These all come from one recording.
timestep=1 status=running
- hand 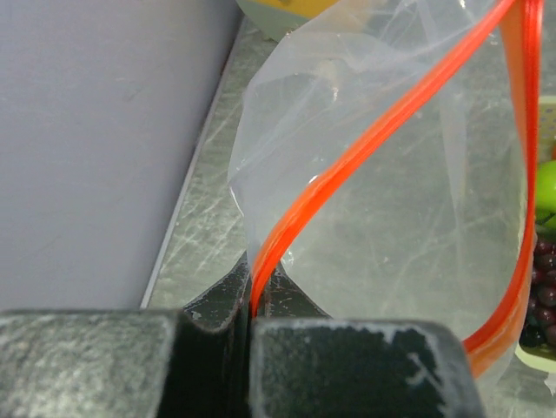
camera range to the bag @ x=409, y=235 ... 18 inches
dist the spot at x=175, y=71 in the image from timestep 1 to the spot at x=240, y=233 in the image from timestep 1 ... 10 inches
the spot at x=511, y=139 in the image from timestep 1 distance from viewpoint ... 18 inches
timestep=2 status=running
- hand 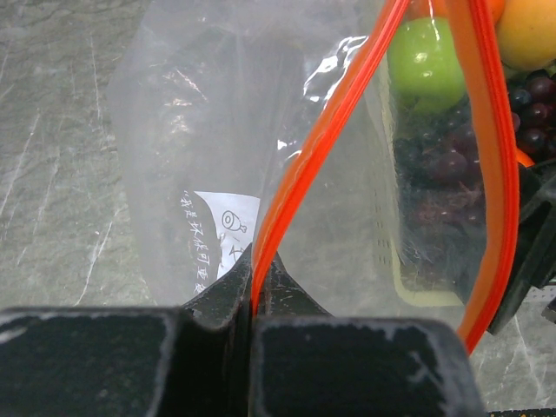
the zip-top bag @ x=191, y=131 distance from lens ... 13 inches
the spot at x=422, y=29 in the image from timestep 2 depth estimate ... 11 inches
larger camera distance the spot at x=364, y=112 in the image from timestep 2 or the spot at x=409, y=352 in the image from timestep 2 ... the spot at x=364, y=112 in the image from timestep 2
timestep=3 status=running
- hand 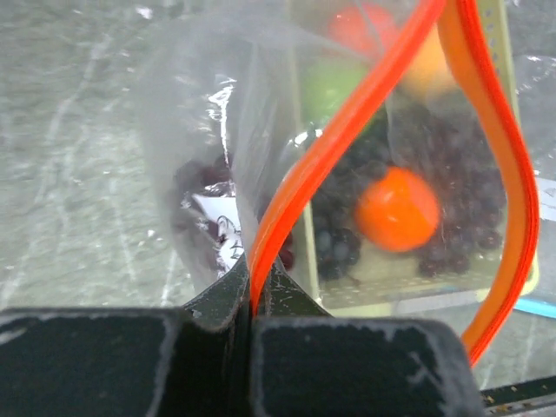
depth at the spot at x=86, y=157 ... 13 inches
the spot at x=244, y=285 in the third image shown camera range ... 4 inches
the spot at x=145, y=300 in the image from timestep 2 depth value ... 13 inches
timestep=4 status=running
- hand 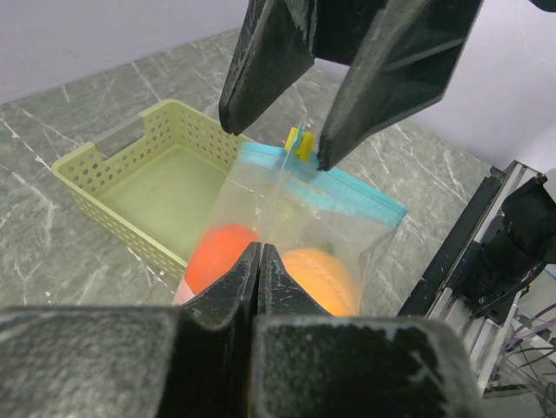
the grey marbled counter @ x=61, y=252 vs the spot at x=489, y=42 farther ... the spot at x=489, y=42
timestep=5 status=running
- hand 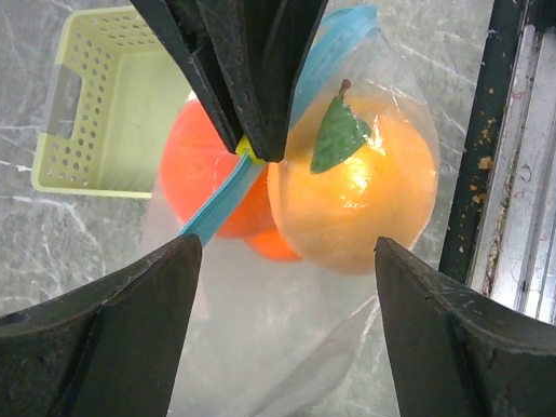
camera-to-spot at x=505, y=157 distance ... 16 inches
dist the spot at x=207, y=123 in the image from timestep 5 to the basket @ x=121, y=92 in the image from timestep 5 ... 16 inches
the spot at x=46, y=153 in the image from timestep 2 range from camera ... 13 inches
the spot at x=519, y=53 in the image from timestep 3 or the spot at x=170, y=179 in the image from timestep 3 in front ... the spot at x=170, y=179 in the image from timestep 3
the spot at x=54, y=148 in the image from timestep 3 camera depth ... 12 inches
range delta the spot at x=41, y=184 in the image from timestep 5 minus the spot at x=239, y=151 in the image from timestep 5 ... 12 inches
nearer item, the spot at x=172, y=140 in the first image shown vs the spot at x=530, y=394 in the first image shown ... the spot at x=530, y=394 in the first image shown
